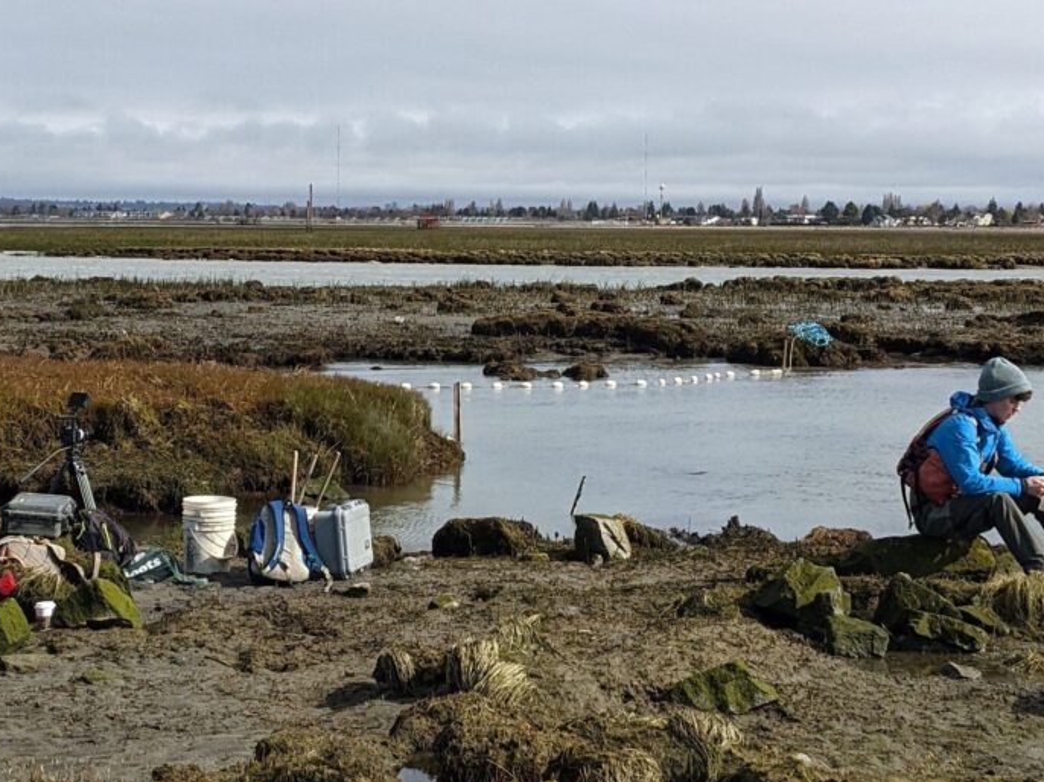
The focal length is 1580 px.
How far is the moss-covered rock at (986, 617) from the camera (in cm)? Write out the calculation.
Endpoints: (955, 606), (1011, 631)
Real size ≈ 40.7 cm
Apparent size = sqrt((1011 - 955)^2 + (631 - 606)^2) = 61 px
Depth = focal length * real size / apparent size = 1580 * 40.7 / 61 = 1054.2 cm
